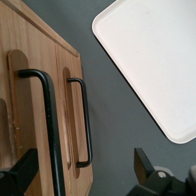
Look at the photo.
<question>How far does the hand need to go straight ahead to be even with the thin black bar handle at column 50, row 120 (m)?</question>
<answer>0.005 metres.</answer>
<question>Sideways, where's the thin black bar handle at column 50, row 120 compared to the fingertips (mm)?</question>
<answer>Left 34 millimetres.</answer>
